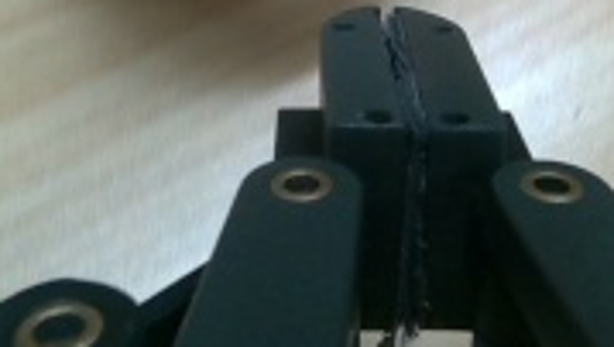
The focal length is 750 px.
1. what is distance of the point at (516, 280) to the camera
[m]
0.070 m
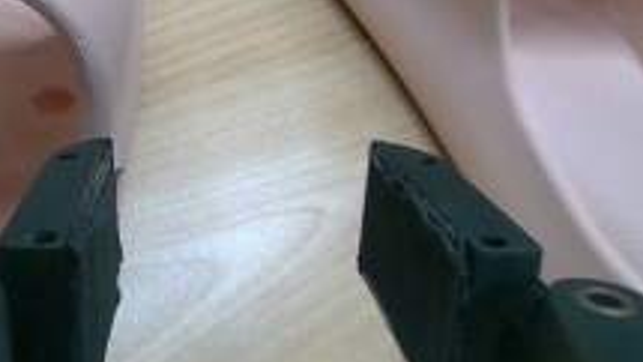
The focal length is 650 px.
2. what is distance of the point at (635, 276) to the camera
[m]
0.200 m
